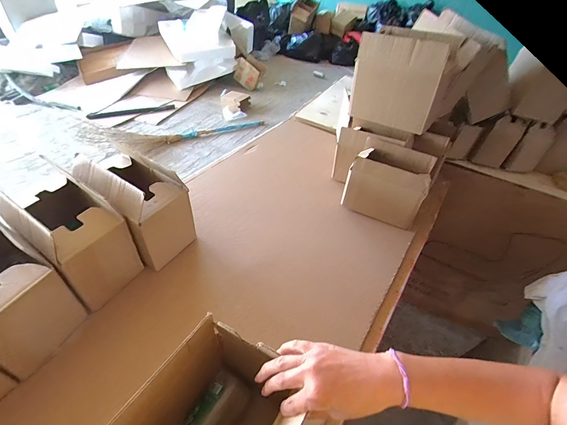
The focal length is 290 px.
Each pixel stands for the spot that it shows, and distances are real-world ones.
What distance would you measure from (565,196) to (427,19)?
80.1cm

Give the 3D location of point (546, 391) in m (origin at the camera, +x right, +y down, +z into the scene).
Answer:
(0.272, 0.185, 0.301)

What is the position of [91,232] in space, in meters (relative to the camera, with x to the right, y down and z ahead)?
(-0.347, 0.037, 0.528)

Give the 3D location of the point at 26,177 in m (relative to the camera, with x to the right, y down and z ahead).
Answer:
(-1.781, -0.245, 2.023)

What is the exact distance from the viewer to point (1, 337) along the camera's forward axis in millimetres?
438

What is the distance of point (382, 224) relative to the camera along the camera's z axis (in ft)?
2.78

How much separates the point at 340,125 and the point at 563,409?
1032mm

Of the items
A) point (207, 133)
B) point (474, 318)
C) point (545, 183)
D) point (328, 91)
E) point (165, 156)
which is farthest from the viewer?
point (207, 133)

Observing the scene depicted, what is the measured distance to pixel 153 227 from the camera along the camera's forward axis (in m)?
0.60

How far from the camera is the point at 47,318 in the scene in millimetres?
504

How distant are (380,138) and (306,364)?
664mm

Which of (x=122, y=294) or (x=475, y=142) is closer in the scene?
(x=122, y=294)

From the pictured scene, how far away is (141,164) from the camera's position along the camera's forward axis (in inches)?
27.43

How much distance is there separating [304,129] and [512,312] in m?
1.26

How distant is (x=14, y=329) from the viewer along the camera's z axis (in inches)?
17.99

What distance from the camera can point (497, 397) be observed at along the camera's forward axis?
0.988 ft

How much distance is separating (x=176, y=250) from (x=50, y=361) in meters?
0.30

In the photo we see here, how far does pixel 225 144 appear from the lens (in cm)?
253.4

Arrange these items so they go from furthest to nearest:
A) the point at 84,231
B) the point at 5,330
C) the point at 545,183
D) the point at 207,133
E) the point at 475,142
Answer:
the point at 207,133 > the point at 475,142 > the point at 545,183 > the point at 84,231 > the point at 5,330

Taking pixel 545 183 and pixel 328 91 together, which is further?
pixel 328 91

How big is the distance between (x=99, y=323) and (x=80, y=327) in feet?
0.11

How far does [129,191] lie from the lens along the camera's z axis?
1.808 feet

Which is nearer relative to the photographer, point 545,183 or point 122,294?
point 122,294
